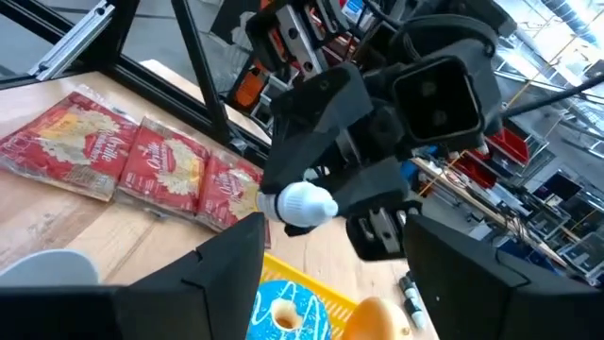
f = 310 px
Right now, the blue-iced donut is 7.5 in from the gripper tips.
